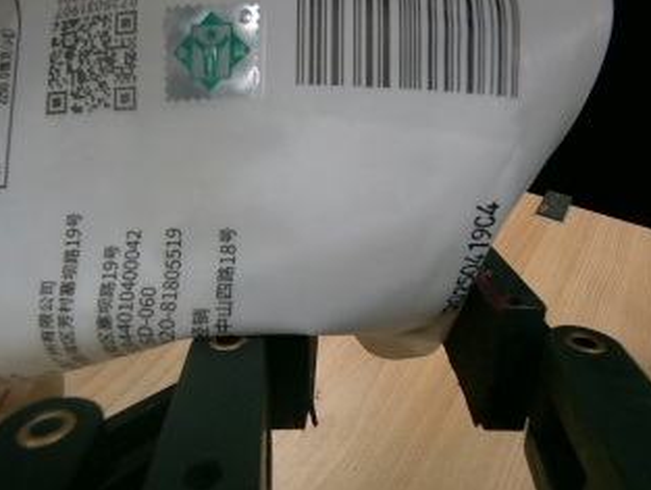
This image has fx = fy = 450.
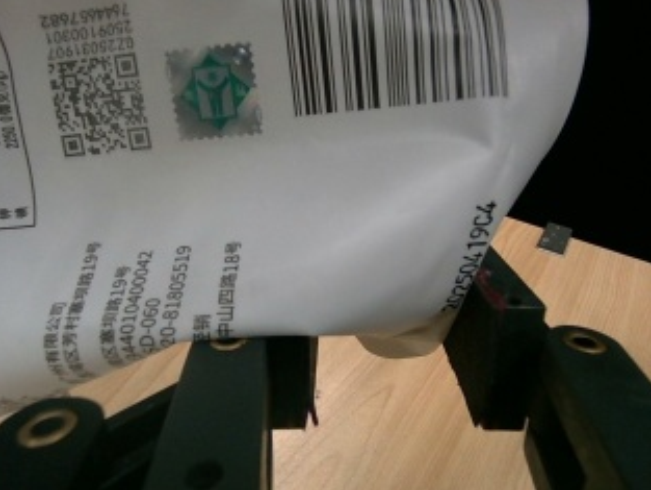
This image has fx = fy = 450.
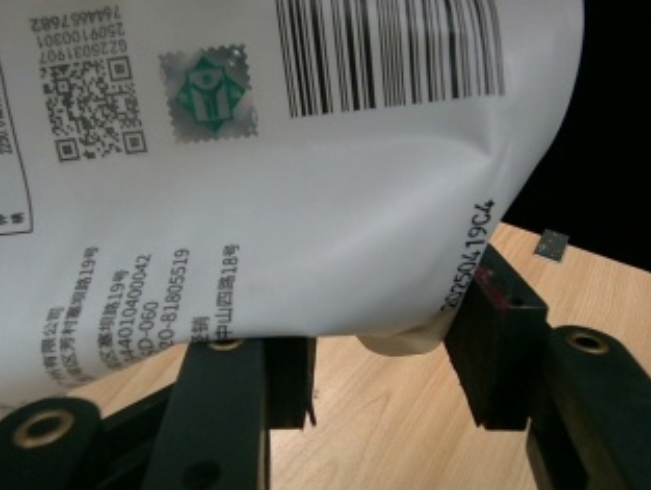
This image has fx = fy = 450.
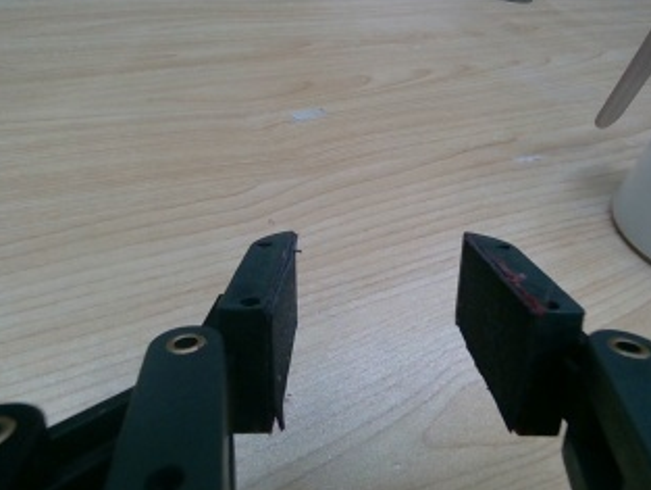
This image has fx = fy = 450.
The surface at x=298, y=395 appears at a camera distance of 13.8 cm.
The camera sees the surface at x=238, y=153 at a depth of 22.7 cm.
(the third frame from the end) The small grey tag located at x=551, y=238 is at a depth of 36.6 cm.
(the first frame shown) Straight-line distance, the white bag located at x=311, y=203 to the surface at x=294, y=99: 1.5 cm.
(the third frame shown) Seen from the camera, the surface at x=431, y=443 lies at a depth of 21.3 cm.
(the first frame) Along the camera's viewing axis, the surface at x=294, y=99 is 6.3 cm out.
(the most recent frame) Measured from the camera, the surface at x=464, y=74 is 32.1 cm away.
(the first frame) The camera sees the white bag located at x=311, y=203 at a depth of 6.3 cm.
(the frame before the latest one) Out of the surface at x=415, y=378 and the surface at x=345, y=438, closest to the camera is the surface at x=345, y=438.
